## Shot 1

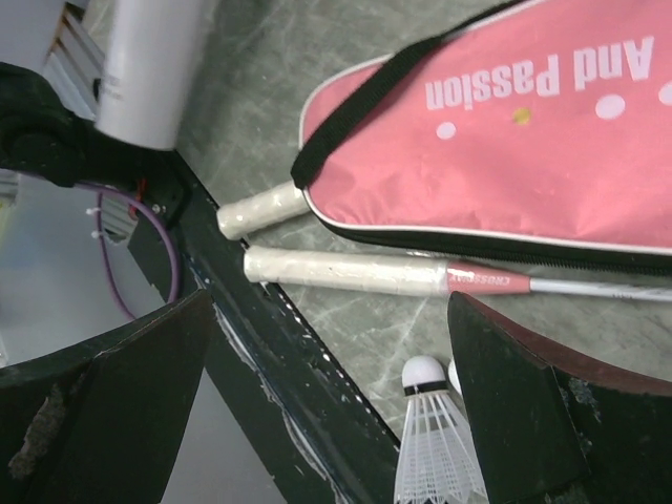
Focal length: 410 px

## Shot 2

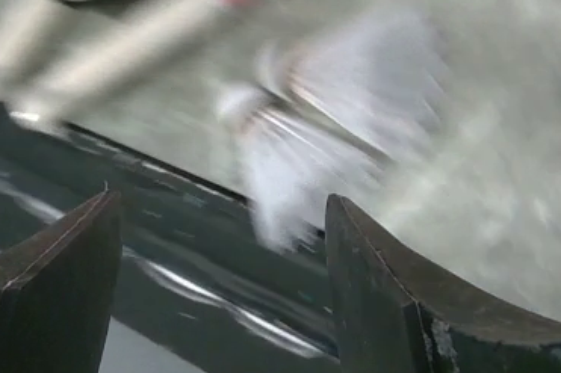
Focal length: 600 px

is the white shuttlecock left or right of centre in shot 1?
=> Right.
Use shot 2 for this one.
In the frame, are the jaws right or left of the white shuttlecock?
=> Left.
